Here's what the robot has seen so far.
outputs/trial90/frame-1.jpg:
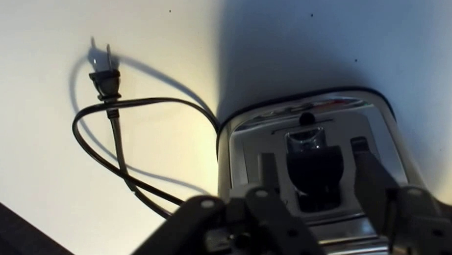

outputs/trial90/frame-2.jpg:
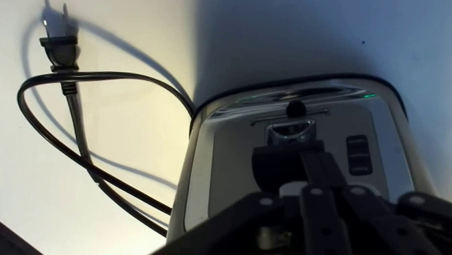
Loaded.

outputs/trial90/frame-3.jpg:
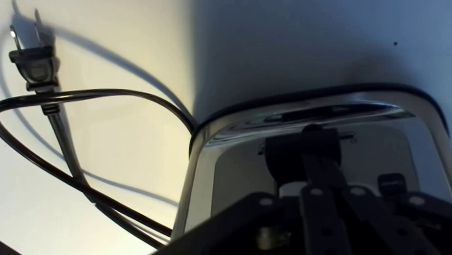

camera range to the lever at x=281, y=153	0.17 m.
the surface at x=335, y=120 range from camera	0.21 m.
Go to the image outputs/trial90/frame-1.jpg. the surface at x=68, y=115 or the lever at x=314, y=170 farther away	The surface at x=68, y=115.
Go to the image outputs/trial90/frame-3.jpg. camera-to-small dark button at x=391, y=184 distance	0.16 m.
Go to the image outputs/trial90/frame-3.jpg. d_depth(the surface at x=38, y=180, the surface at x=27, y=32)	0.09 m.
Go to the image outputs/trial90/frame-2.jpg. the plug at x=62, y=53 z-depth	0.29 m.
